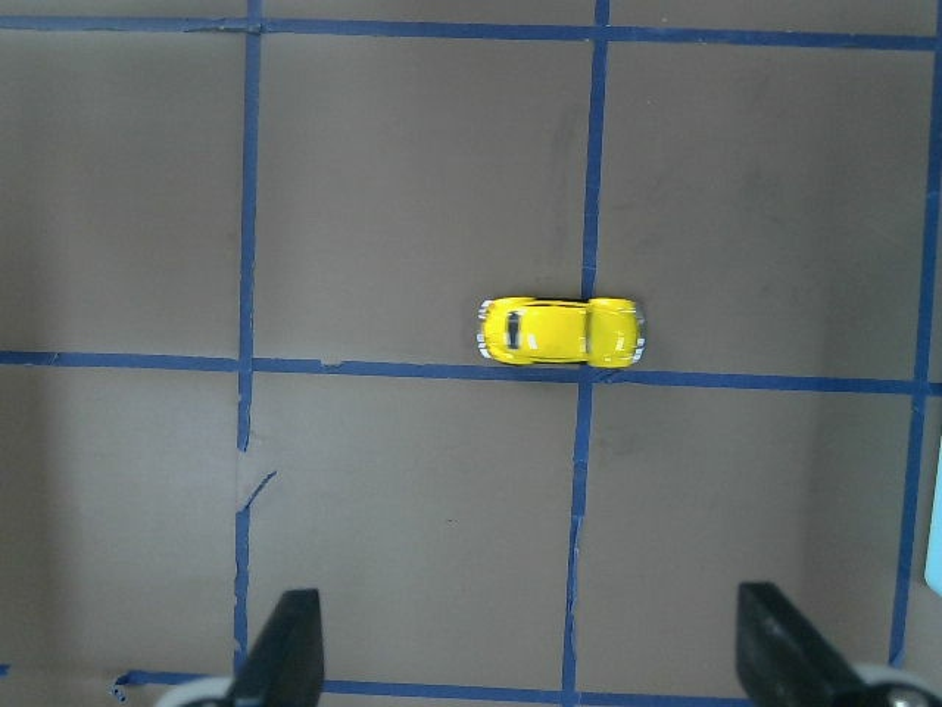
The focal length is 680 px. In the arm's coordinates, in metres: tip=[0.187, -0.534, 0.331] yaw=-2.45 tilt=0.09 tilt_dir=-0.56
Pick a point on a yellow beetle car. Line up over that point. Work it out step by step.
Yellow beetle car: pixel (524, 330)
Spot straight below the gripper: (506, 431)
Error right in the picture ≈ 0.013 m
Error up in the picture ≈ 0.072 m
Picture right, in the arm's axes = (cos(yaw), sin(yaw)) = (cos(-2.45), sin(-2.45)) = (-0.770, -0.638)
Picture up, in the arm's axes = (-sin(yaw), cos(yaw)) = (0.638, -0.770)
Move = error right * picture right + error up * picture up = 0.013 * (-0.770, -0.638) + 0.072 * (0.638, -0.770) = (0.036, -0.064) m
Target = tip + move = (0.187, -0.534) + (0.036, -0.064) = (0.223, -0.598) m
Distance to move = sqrt(0.036^2 + (-0.064)^2) = 0.073 m
Already lined up (within 0.02 m)? 0.073 >= 0.02, so no
